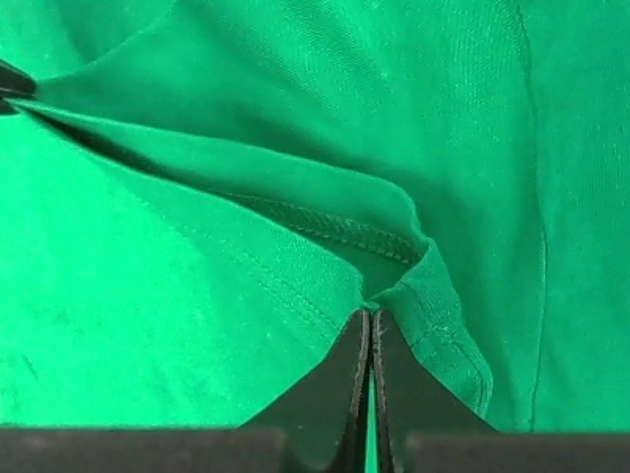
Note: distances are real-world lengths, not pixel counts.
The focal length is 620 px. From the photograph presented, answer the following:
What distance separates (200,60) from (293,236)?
0.212 ft

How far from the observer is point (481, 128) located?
16.1 centimetres

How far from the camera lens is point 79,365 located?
26.0 centimetres

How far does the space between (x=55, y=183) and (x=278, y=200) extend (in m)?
0.108

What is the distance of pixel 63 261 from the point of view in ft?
0.824

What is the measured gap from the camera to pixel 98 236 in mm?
240

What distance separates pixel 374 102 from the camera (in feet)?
0.570

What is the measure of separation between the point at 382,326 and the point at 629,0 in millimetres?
96

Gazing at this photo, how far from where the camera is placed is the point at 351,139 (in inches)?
7.05

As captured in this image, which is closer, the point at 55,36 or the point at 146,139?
the point at 146,139

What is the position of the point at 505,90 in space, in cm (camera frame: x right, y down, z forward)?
(4.9, -3.8, 15.6)

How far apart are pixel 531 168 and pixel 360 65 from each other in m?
0.056

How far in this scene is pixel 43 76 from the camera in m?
0.234

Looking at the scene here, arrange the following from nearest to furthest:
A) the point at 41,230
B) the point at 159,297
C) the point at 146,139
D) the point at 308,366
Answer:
the point at 146,139 < the point at 308,366 < the point at 159,297 < the point at 41,230

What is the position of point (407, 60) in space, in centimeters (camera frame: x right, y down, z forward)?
(2.5, -4.8, 16.7)

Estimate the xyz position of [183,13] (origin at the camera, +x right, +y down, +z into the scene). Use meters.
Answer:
(-0.040, -0.068, 0.193)

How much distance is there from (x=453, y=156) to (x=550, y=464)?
141mm

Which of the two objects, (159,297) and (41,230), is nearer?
(159,297)

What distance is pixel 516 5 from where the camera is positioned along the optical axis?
0.150m

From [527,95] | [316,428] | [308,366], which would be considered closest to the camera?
[316,428]

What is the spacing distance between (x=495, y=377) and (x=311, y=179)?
78 mm

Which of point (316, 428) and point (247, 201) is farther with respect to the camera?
point (247, 201)

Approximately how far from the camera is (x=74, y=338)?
0.846 ft
